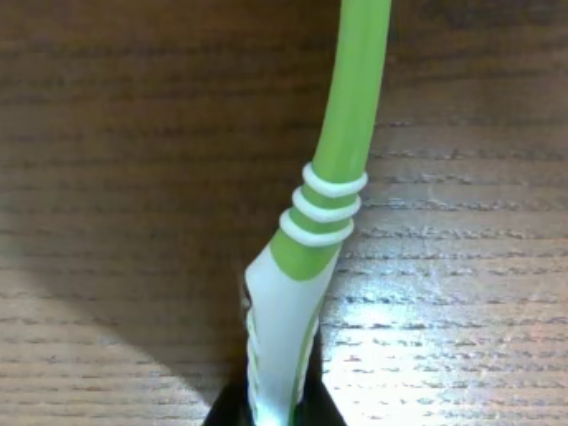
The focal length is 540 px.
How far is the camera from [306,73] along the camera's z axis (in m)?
0.069

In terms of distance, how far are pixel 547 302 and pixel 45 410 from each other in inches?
3.48

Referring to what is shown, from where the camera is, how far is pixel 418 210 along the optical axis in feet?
0.258

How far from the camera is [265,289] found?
8.2cm

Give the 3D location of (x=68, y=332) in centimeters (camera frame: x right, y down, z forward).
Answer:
(-3.6, 2.0, 8.7)

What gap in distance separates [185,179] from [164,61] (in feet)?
0.053

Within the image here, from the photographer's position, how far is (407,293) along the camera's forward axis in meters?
0.085

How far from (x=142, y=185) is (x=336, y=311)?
0.119 ft

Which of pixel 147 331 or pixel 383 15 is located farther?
pixel 147 331

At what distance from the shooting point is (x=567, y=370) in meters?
0.094

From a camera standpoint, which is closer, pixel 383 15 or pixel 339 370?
pixel 383 15

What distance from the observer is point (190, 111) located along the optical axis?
71mm

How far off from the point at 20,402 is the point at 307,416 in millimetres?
54

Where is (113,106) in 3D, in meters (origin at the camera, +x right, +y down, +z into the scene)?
(-0.023, -0.014, 0.070)

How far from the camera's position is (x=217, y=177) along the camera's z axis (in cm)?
7.5

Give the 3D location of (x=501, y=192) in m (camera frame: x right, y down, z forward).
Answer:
(0.031, -0.003, 0.078)

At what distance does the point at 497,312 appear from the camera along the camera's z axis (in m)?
0.088

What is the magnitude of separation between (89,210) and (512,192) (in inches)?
2.39

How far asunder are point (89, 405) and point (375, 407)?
0.051m

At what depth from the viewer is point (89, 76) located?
0.223 feet

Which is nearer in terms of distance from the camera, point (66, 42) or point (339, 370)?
point (66, 42)
